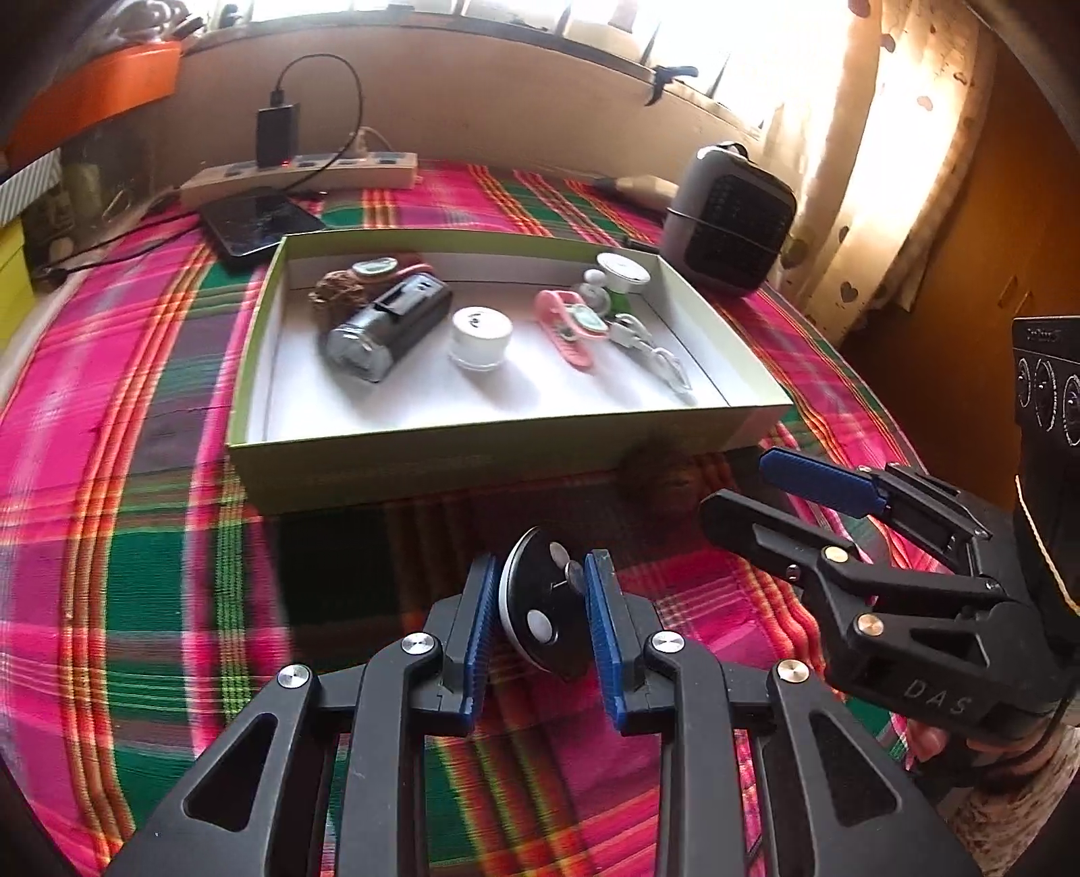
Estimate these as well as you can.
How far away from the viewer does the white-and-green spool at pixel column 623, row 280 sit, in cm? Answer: 23.0 centimetres
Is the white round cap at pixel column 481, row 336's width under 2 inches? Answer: Yes
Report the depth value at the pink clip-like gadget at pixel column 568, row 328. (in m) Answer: 0.213 metres
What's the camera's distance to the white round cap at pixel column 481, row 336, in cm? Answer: 17.3 centimetres
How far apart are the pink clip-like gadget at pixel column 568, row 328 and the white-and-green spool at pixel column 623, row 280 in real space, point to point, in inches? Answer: 2.1 inches
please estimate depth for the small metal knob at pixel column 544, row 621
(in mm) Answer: 106 millimetres
